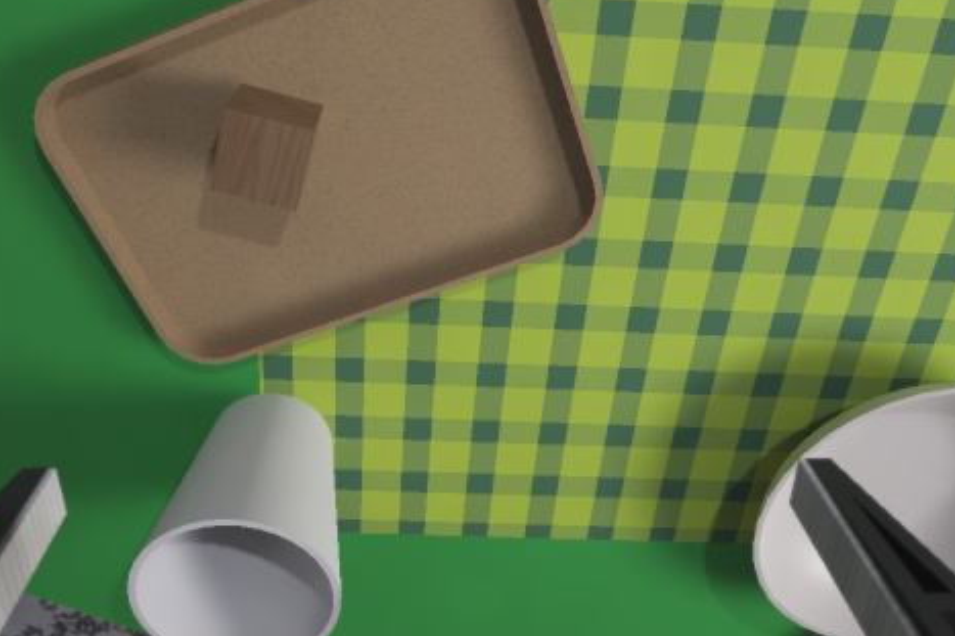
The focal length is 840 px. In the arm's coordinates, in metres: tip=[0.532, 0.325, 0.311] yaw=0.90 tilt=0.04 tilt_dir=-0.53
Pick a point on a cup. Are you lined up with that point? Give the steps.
Cup: pixel (242, 567)
Spot straight below the gripper: (422, 31)
Offset right in the picture ≈ -0.088 m
Offset up in the picture ≈ -0.236 m
Picture right, in the arm's axes = (cos(yaw), sin(yaw)) = (cos(0.90), sin(0.90)) = (0.622, 0.783)
Picture up, in the arm's axes = (-sin(yaw), cos(yaw)) = (-0.783, 0.622)
Move = offset right * picture right + offset up * picture up = -0.088 * (0.622, 0.783) + (-0.236) * (-0.783, 0.622) = (0.130, -0.216) m
Target = tip + move = (0.532, 0.325) + (0.130, -0.216) = (0.662, 0.109) m
Distance to move = sqrt(0.130^2 + (-0.216)^2) = 0.252 m
Lined up (within 0.02 m)? 0.252 >= 0.02, so no
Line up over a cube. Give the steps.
Cube: pixel (264, 146)
Spot straight below the gripper: (422, 31)
Offset right in the picture ≈ -0.059 m
Offset up in the picture ≈ -0.034 m
Picture right, in the arm's axes = (cos(yaw), sin(yaw)) = (cos(0.90), sin(0.90)) = (0.622, 0.783)
Picture up, in the arm's axes = (-sin(yaw), cos(yaw)) = (-0.783, 0.622)
Move = offset right * picture right + offset up * picture up = -0.059 * (0.622, 0.783) + (-0.034) * (-0.783, 0.622) = (-0.010, -0.067) m
Target = tip + move = (0.532, 0.325) + (-0.010, -0.067) = (0.522, 0.258) m
Distance to move = sqrt((-0.010)^2 + (-0.067)^2) = 0.068 m
Lined up before moving (within 0.02 m)? 0.068 >= 0.02, so no
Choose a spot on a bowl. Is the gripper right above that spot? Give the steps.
Bowl: pixel (947, 487)
Spot straight below the gripper: (422, 31)
Offset right in the picture ≈ 0.276 m
Offset up in the picture ≈ -0.240 m
Picture right, in the arm's axes = (cos(yaw), sin(yaw)) = (cos(0.90), sin(0.90)) = (0.622, 0.783)
Picture up, in the arm's axes = (-sin(yaw), cos(yaw)) = (-0.783, 0.622)
Move = offset right * picture right + offset up * picture up = 0.276 * (0.622, 0.783) + (-0.240) * (-0.783, 0.622) = (0.360, 0.067) m
Target = tip + move = (0.532, 0.325) + (0.360, 0.067) = (0.892, 0.392) m
Distance to move = sqrt(0.360^2 + 0.067^2) = 0.366 m
Lined up (within 0.02 m)? 0.366 >= 0.02, so no
